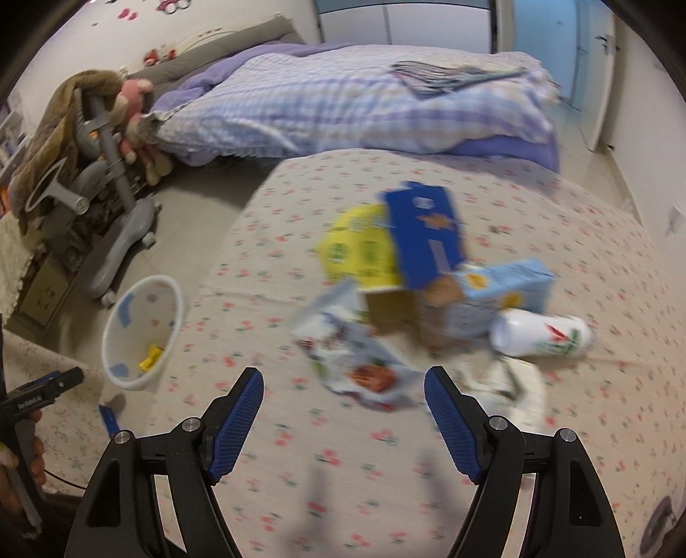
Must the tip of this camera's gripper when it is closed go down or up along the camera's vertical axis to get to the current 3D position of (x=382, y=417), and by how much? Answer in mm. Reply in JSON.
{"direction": "down", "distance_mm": 54}

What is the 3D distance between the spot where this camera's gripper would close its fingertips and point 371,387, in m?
0.07

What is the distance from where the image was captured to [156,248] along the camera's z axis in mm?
903

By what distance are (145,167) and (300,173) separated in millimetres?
1431

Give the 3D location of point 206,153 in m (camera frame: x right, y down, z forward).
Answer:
(-0.581, -0.626, 0.874)

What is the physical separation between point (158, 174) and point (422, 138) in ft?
5.14

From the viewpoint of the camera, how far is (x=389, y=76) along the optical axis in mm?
364

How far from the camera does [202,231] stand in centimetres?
88.7

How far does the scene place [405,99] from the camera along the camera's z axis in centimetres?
32.9

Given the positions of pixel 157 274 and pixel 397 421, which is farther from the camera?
pixel 157 274

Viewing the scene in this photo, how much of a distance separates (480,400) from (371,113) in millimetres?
454

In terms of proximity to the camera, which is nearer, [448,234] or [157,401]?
[448,234]

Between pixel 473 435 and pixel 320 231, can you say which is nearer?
pixel 473 435

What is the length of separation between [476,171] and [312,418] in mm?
390

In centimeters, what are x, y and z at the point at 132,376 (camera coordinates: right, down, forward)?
(-35.6, 12.4, 32.4)

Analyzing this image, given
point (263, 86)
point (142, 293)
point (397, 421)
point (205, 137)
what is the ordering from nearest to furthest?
point (397, 421) < point (142, 293) < point (263, 86) < point (205, 137)

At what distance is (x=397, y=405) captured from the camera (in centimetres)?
19.6

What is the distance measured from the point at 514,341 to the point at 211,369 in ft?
0.89

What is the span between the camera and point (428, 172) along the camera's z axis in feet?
1.12

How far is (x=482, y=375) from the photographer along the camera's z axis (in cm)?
19.4

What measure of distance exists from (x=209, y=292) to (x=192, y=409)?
0.15 metres

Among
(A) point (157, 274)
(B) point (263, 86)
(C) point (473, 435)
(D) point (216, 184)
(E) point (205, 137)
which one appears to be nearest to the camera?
(C) point (473, 435)

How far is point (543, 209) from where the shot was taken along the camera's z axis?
0.28 meters

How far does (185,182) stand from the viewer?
118.3cm

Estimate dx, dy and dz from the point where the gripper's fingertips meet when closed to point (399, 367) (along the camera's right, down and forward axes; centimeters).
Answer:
(3.5, 0.7, 4.3)

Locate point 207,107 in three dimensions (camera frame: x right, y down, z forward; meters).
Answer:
(-0.497, -0.701, 0.664)

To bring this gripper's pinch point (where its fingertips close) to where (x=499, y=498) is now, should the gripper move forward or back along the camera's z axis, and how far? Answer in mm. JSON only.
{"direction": "back", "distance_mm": 87}
